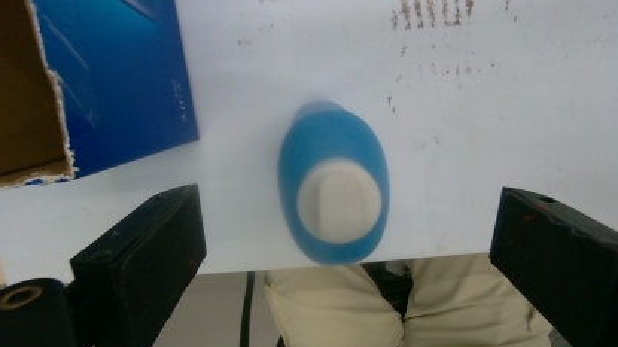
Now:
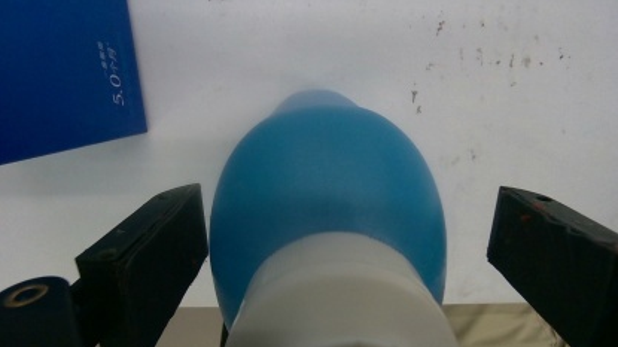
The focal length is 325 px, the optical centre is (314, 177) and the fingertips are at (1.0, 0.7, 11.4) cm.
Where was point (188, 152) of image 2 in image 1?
[228, 153]
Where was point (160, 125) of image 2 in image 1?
[207, 134]
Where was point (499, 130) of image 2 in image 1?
[454, 120]
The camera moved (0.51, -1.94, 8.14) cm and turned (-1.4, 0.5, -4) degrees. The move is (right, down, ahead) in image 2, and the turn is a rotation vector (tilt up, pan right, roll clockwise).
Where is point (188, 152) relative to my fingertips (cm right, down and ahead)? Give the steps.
Same point in image 1: (228, 153)
Lens distortion: small
Corrected for the turn = (228, 153) rotated by (1.4, -0.5, 4) degrees = (227, 139)
Shift in x = 227 − 188 = 39 px
Pixels from centre = 227 − 314 = -87 px
Depth = (focal length × move right − pixels from centre × move ahead) / shift = (325 × 0.51 − (-87) × 8.14) / 39 = (165.75 − (-708.18)) / 39 = 873.93 / 39 = 22.4 cm
Right of the camera = (x − centre x) × depth / focal length = (188 − 314) × 22.4 / 325 = -8.7 cm
Down from the camera = (y − centre y) × depth / focal length = (152 − 177) × 22.4 / 325 = -1.7 cm
Offset = (right, down, depth) − fingertips = (-8.7, -1.7, 22.4) − (1.0, 0.7, 11.4) = (-9.7, -2.4, 11.0) cm
Is that point where the fingertips would close? no
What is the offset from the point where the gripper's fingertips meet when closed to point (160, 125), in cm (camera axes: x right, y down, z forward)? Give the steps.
Same point in image 1: (207, 134)
Lens distortion: small
Corrected for the turn = (207, 134) rotated by (1.4, -0.5, 4) degrees = (207, 118)
Shift in x = 207 − 160 = 47 px
Pixels from centre = 207 − 314 = -107 px
Depth = (focal length × move right − pixels from centre × move ahead) / shift = (325 × 0.51 − (-107) × 8.14) / 47 = (165.75 − (-870.98)) / 47 = 1036.73 / 47 = 22.1 cm
Right of the camera = (x − centre x) × depth / focal length = (160 − 314) × 22.1 / 325 = -10.5 cm
Down from the camera = (y − centre y) × depth / focal length = (125 − 177) × 22.1 / 325 = -3.5 cm
Offset = (right, down, depth) − fingertips = (-10.5, -3.5, 22.1) − (1.0, 0.7, 11.4) = (-11.5, -4.2, 10.7) cm
Is that point where the fingertips would close? no
